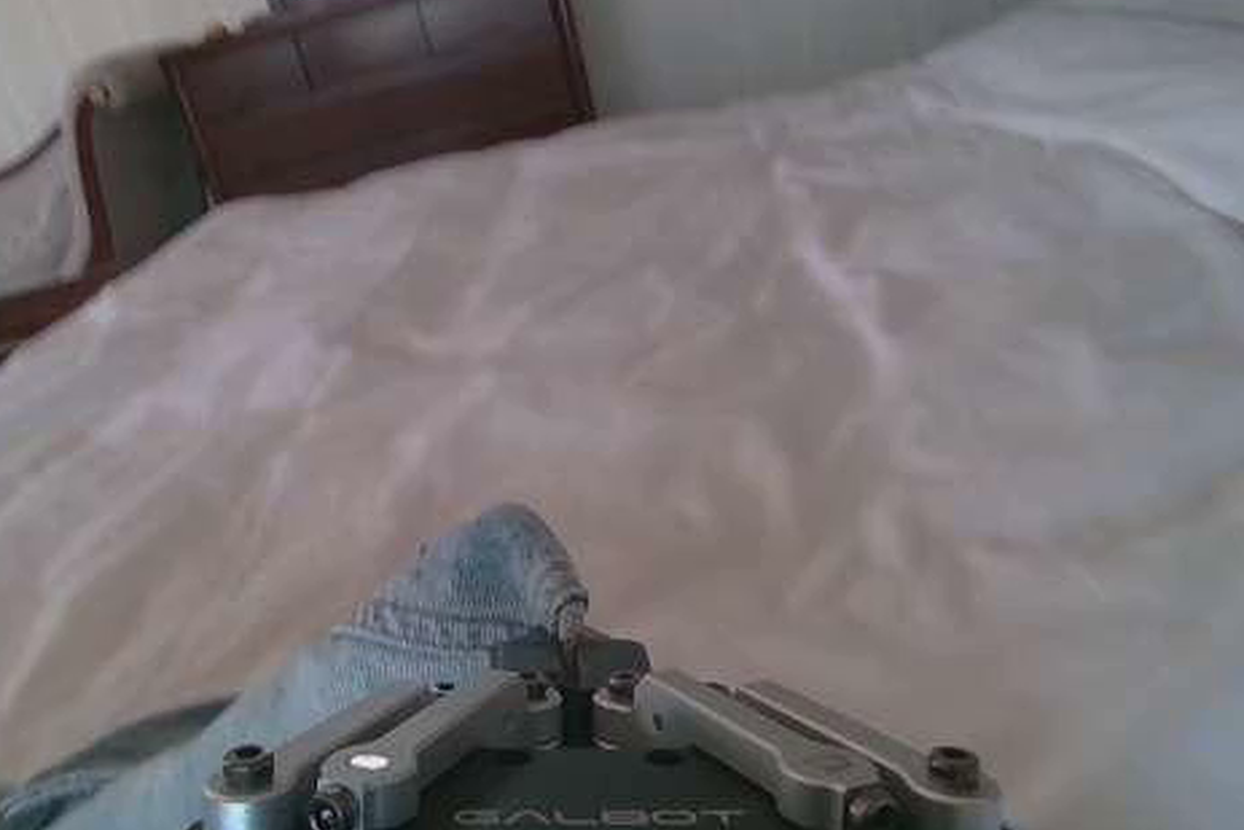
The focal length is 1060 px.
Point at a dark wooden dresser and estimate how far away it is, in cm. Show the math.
Location: (455, 57)
Endpoints: (189, 123), (573, 29)
Size in pixels = sqrt((573 - 189)^2 + (123 - 29)^2) = 395 px
Real size: about 109.9 cm
Depth = focal length * real size / size in pixels = 1060 * 109.9 / 395 = 294.9 cm
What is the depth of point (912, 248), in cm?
72.6
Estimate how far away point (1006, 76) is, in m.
1.053
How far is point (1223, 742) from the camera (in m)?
0.305
